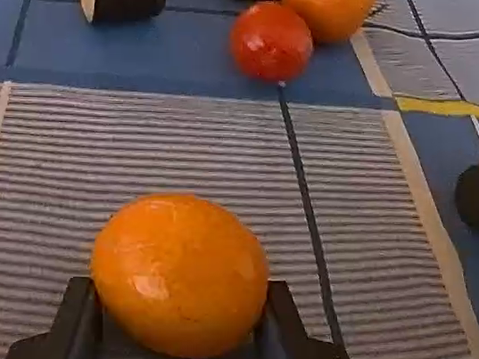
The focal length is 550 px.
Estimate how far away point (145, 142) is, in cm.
16.2
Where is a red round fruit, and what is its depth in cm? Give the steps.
Position in the image: (271, 42)
Opposite edges: (233, 24), (307, 61)
Apparent size = sqrt((307 - 233)^2 + (61 - 24)^2) = 83 px
Actual size ≈ 2.8 cm
Depth = focal length * actual size / apparent size = 550 * 2.8 / 83 = 18.6 cm
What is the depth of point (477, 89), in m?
0.20
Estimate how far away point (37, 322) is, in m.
0.12
